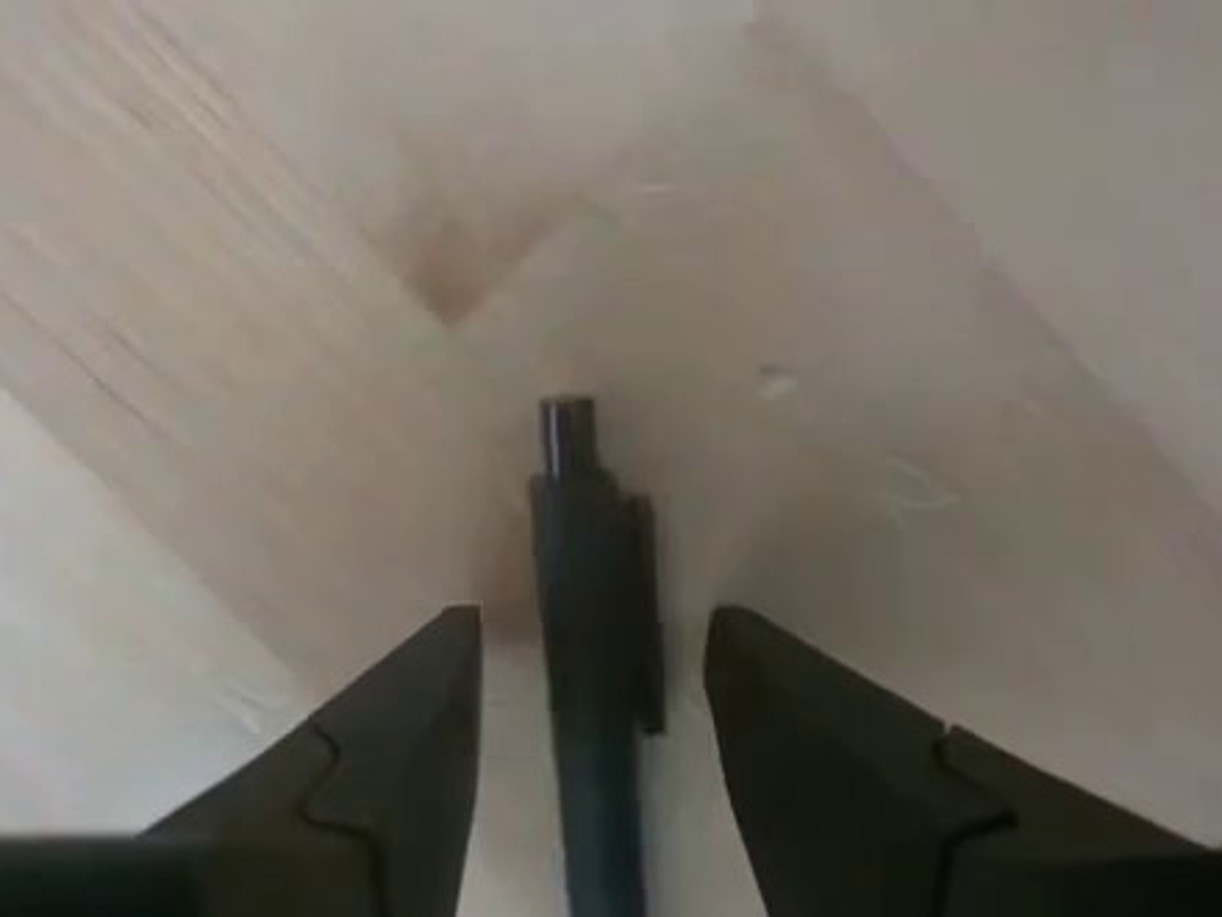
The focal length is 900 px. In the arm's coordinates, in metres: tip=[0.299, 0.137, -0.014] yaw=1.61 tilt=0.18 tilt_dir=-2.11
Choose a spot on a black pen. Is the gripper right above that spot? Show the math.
Black pen: pixel (587, 668)
Where the gripper would land: (615, 648)
Error right in the image ≈ -0.003 m
Error up in the image ≈ 0.000 m
Image right, in the arm's axes = (cos(yaw), sin(yaw)) = (cos(1.61), sin(1.61)) = (-0.039, 0.999)
Image up, in the arm's axes = (-sin(yaw), cos(yaw)) = (-0.999, -0.039)
Move = error right × image right + error up × image up = -0.003 × (-0.039, 0.999) + 0.000 × (-0.999, -0.039) = (0.000, -0.003) m
Target = tip + move = (0.299, 0.137) + (0.000, -0.003) = (0.299, 0.134) m
Length of the move = √(0.000² + (-0.003)²) = 0.003 m
Lined up (within 0.02 m)? 0.003 < 0.02, so yes
